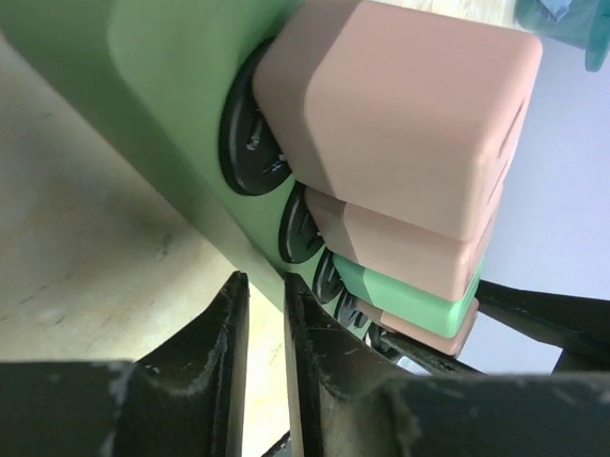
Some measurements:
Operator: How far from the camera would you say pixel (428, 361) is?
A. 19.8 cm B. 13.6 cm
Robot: A.
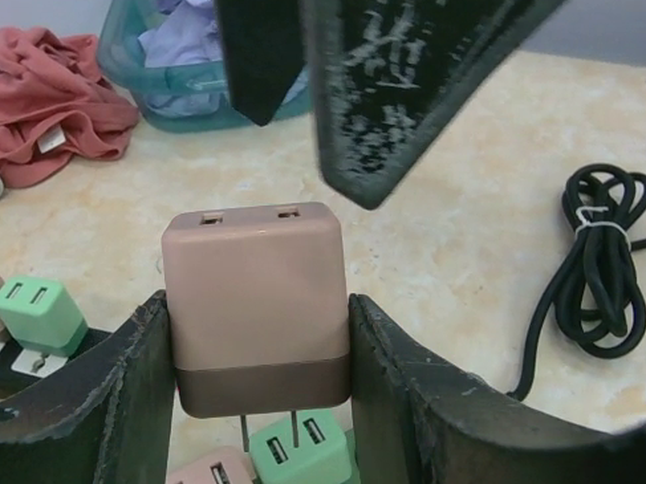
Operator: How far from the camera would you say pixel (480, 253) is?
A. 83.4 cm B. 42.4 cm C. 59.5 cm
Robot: B.
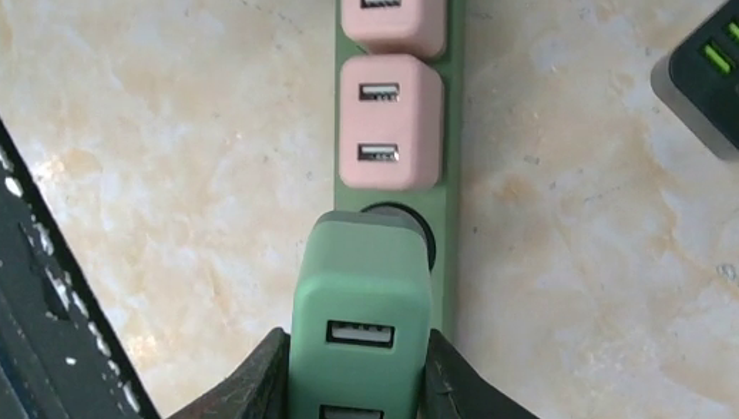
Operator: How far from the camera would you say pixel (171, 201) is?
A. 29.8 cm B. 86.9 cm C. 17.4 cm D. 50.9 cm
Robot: A.
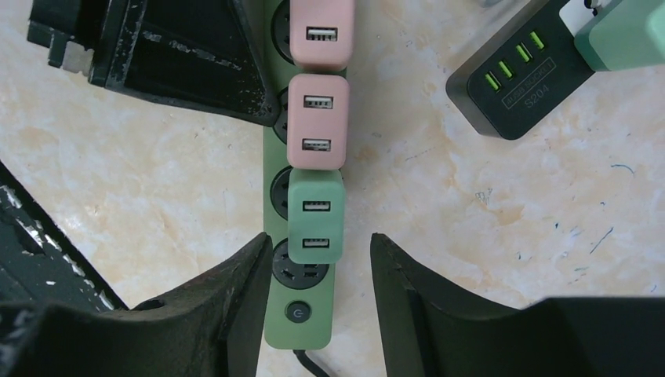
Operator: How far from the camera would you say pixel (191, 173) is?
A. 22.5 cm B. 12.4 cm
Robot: A.
